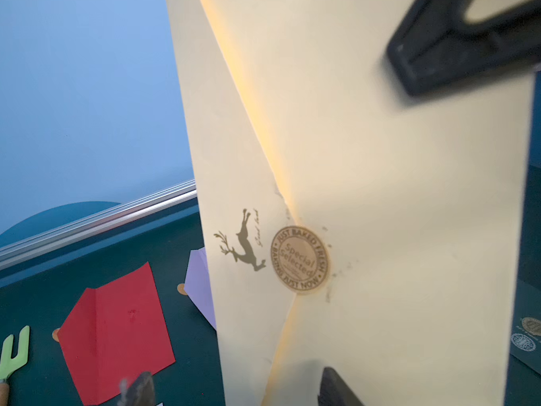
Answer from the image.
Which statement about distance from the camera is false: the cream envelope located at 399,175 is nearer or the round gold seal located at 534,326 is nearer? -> the round gold seal is nearer
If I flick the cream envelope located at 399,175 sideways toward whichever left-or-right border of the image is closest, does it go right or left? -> right
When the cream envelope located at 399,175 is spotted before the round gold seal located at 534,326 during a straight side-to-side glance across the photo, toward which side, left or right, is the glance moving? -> right
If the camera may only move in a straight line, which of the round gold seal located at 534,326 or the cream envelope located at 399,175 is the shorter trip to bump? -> the cream envelope
